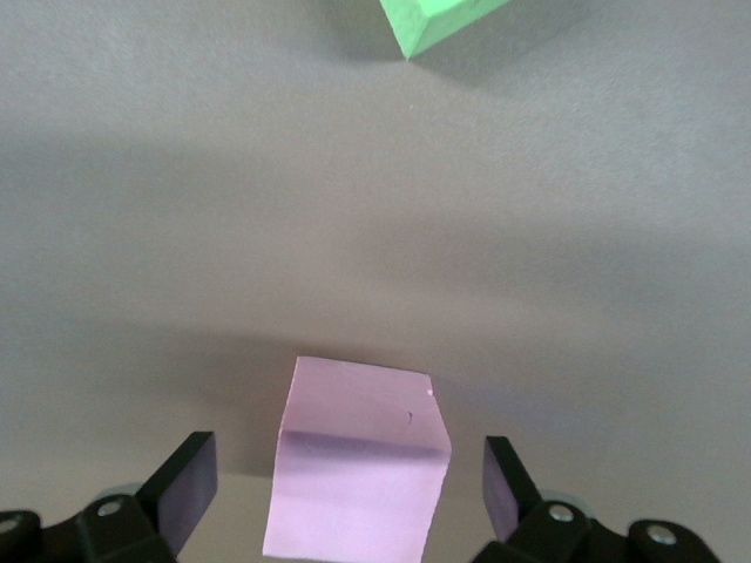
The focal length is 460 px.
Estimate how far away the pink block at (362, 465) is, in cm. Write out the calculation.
Actual size ≈ 6.0 cm
Opposite edges: (276, 454), (443, 477)
Size in the image = sqrt((443 - 276)^2 + (477 - 454)^2) = 169 px
Distance from the camera = focal length * actual size / size in the image = 460 * 6.0 / 169 = 16.3 cm
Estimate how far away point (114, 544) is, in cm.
8.8
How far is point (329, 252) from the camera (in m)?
0.199
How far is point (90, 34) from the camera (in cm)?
17.1
